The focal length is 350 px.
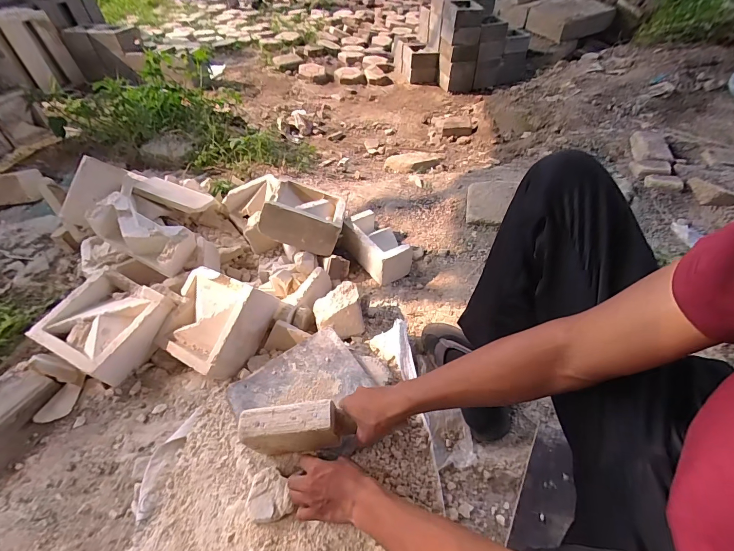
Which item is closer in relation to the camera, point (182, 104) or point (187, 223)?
point (187, 223)

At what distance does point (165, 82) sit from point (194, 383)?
4.848ft

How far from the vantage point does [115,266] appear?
900 mm

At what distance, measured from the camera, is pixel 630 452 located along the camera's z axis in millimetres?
326

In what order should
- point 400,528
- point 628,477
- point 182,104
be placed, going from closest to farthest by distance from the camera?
point 628,477, point 400,528, point 182,104

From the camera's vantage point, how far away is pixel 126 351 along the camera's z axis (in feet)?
2.50

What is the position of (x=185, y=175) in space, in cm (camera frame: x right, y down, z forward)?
(-65.8, -36.4, 133.0)

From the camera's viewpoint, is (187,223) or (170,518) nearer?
(170,518)

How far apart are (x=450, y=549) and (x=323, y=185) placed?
115.5 centimetres

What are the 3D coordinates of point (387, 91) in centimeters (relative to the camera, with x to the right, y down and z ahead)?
(15.4, -133.5, 256.5)

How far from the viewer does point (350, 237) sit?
0.98m

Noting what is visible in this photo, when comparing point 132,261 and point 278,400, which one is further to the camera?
point 132,261

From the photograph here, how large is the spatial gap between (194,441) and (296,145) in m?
1.66

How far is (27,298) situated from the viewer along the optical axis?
1.01 metres

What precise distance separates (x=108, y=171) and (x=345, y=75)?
2067mm

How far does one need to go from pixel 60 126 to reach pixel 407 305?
172.6 cm

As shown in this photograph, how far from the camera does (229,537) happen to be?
535mm

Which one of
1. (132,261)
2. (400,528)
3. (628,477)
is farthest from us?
(132,261)

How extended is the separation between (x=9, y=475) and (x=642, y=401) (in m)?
1.02

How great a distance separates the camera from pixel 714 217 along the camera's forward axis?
104.5cm

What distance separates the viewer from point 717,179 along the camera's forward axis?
3.796 feet

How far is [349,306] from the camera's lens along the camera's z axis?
80.2cm

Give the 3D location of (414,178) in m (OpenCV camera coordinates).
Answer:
(0.183, -0.367, 1.328)
